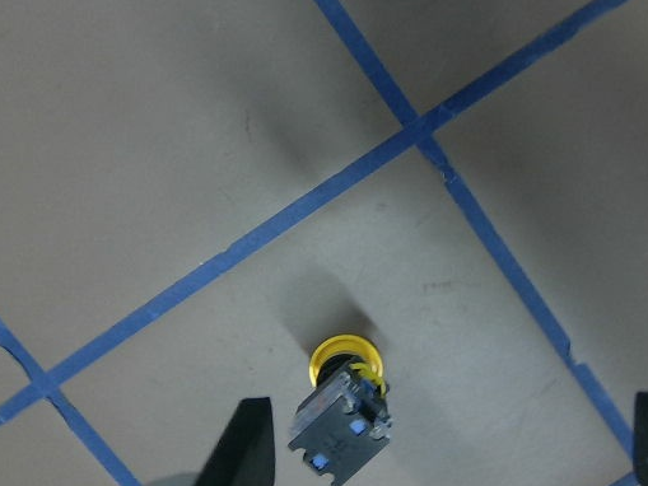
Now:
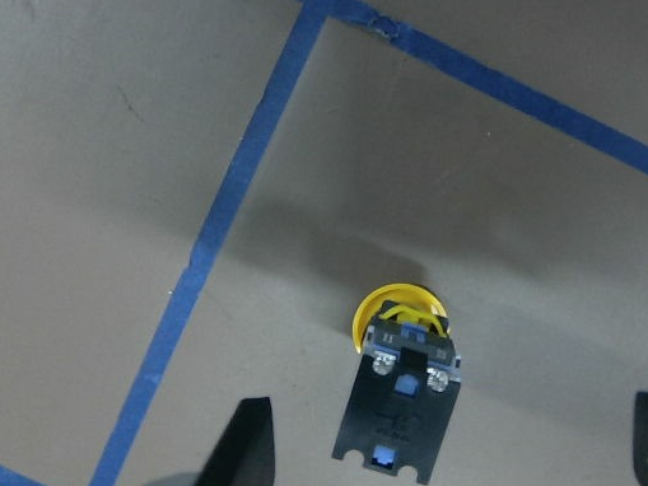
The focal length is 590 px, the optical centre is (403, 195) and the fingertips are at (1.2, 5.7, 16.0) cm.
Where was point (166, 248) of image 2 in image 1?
[215, 231]
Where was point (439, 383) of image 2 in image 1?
[376, 434]
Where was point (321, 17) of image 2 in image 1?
[410, 142]
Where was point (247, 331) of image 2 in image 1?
[239, 316]
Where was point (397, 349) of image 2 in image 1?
[359, 399]
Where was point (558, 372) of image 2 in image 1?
[432, 446]
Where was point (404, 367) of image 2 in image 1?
[360, 415]
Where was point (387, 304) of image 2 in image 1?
[354, 358]
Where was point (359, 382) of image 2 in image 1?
[329, 411]
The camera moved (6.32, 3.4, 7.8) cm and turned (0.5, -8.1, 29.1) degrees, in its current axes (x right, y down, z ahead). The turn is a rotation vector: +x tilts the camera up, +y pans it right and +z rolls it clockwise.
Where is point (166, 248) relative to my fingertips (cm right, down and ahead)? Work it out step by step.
In image 1: (215, 231)
Lens distortion: small
Corrected for the turn = (215, 231) rotated by (-0.5, 8.1, -29.1) degrees = (341, 299)
Shift in x = 341 − 166 = 175 px
Pixels from centre = 341 − 403 = -62 px
Depth = (focal length × move right − pixels from centre × move ahead) / shift = (590 × 6.32 − (-62) × 7.8) / 175 = (3728.8 − (-483.6)) / 175 = 4212.4 / 175 = 24.1 cm
Right of the camera = (x − centre x) × depth / focal length = (166 − 403) × 24.1 / 590 = -9.7 cm
Down from the camera = (y − centre y) × depth / focal length = (248 − 195) × 24.1 / 590 = 2.2 cm
From the fingertips = (right, down, depth) − fingertips = (-9.7, 2.2, 24.1) − (1.2, 5.7, 16.0) = (-10.9, -3.5, 8.1) cm
Between the fingers? no
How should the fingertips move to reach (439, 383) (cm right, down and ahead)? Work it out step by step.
In image 1: (376, 434)
Lens distortion: small
Corrected for the turn = (376, 434) rotated by (-0.5, 8.1, -29.1) degrees = (580, 406)
Shift in x = 580 − 439 = 141 px
Pixels from centre = 580 − 403 = 177 px
Depth = (focal length × move right − pixels from centre × move ahead) / shift = (590 × 6.32 − 177 × 7.8) / 141 = (3728.8 − 1380.6) / 141 = 2348.2 / 141 = 16.7 cm
Right of the camera = (x − centre x) × depth / focal length = (439 − 403) × 16.7 / 590 = 1.0 cm
Down from the camera = (y − centre y) × depth / focal length = (383 − 195) × 16.7 / 590 = 5.3 cm
From the fingertips = (right, down, depth) − fingertips = (1.0, 5.3, 16.7) − (1.2, 5.7, 16.0) = (-0.2, -0.4, 0.7) cm
Between the fingers? maybe
